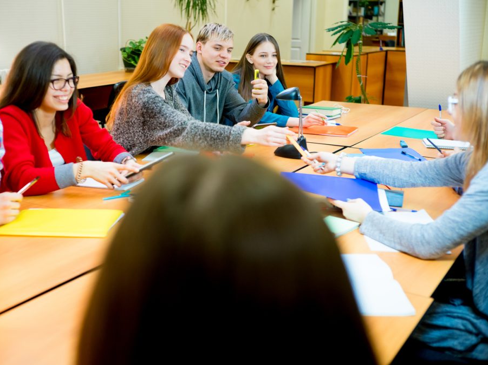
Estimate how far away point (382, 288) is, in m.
1.24
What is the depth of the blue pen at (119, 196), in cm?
186.8
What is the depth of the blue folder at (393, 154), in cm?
239.8
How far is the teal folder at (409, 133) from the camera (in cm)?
294.0
